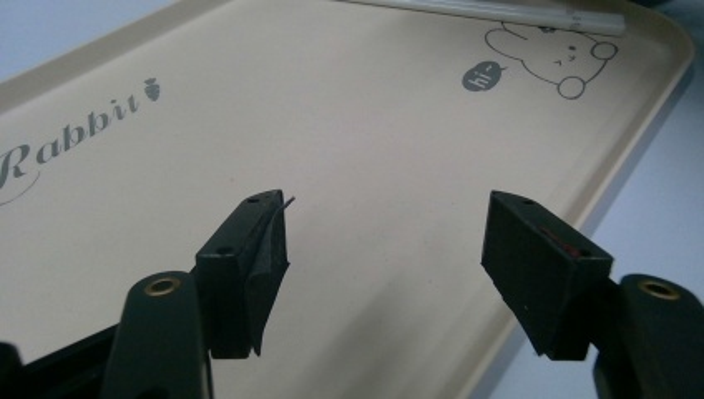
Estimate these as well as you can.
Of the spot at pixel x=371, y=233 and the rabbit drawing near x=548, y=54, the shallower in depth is the spot at pixel x=371, y=233.
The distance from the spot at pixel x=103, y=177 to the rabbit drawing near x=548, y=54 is 26.1 centimetres.
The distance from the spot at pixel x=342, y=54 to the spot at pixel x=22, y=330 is 20.4 centimetres.
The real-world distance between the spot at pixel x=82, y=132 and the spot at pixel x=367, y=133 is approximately 15.1 centimetres.
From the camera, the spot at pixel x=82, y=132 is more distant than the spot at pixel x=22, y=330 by 5.3 centimetres.
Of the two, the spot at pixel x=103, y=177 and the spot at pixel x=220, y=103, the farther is the spot at pixel x=220, y=103.
